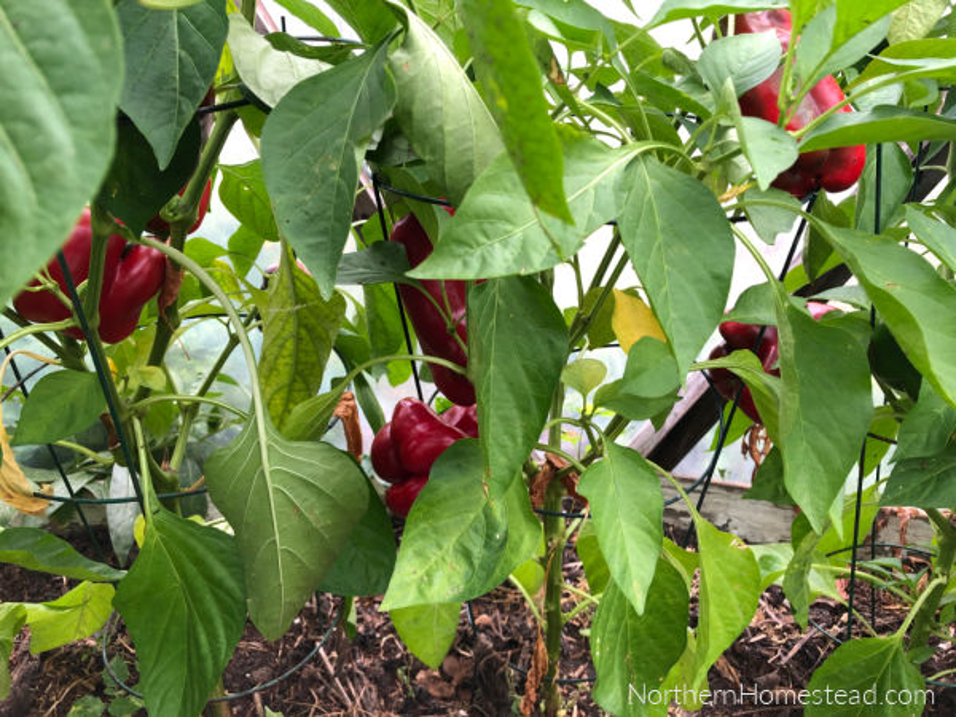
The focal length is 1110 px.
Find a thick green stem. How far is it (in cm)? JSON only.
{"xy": [553, 566], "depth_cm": 80.4}
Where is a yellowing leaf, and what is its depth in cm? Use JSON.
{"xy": [633, 321], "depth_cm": 75.1}
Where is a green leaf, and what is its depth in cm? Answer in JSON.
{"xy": [324, 156], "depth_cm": 54.6}
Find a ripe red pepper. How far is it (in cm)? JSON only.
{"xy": [808, 110], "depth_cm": 70.9}
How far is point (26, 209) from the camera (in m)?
0.344
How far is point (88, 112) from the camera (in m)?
0.348
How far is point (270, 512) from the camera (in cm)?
63.4
